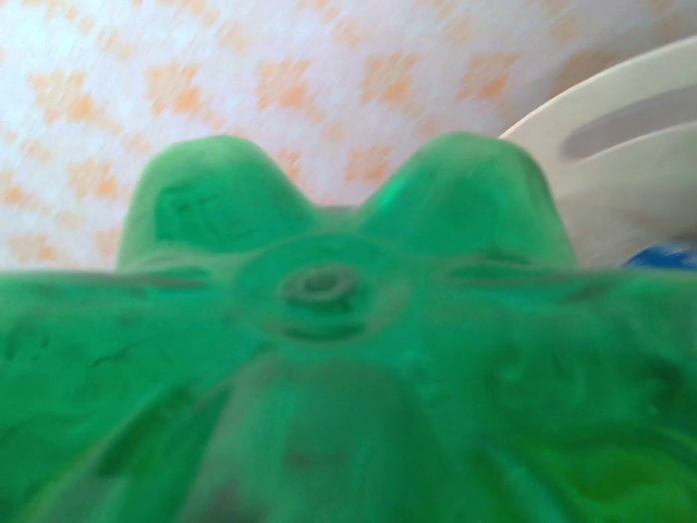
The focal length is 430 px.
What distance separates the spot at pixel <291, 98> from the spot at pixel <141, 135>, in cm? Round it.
15 cm

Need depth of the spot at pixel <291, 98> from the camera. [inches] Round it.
15 in

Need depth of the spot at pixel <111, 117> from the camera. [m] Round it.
0.38 m

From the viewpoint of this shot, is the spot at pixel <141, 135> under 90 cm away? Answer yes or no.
yes

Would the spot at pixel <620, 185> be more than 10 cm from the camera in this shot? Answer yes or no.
yes

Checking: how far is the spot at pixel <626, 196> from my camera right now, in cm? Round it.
28 cm

